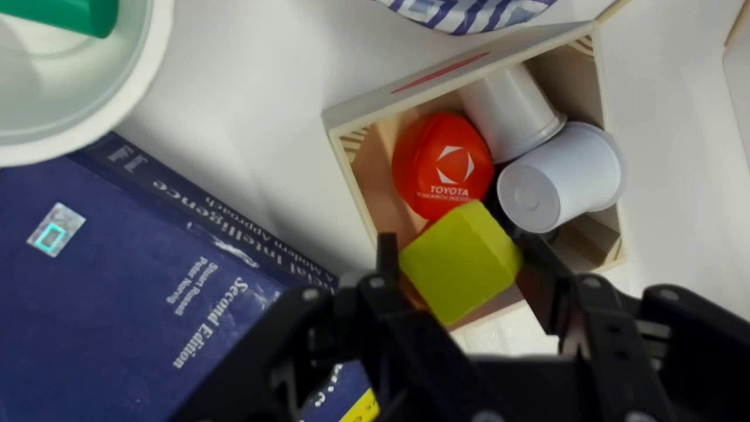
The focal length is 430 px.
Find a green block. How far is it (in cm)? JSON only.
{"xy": [462, 261], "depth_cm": 15.5}
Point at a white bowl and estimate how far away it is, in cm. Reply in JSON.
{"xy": [77, 78], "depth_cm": 21.1}
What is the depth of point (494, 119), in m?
0.231
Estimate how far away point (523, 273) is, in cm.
15.8
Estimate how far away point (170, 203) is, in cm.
21.1
